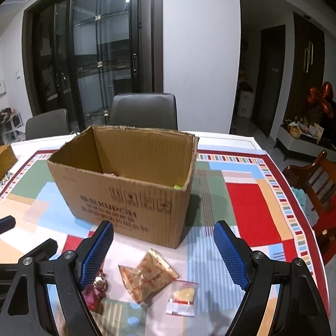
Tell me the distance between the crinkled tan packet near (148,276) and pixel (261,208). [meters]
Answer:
0.296m.
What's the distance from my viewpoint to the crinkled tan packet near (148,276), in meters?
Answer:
0.187m.
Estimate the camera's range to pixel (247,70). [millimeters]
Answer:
2706mm.
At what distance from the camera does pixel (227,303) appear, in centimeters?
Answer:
17.1cm.
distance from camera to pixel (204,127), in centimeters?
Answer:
135.4cm.
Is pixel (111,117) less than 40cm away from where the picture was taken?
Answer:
No.
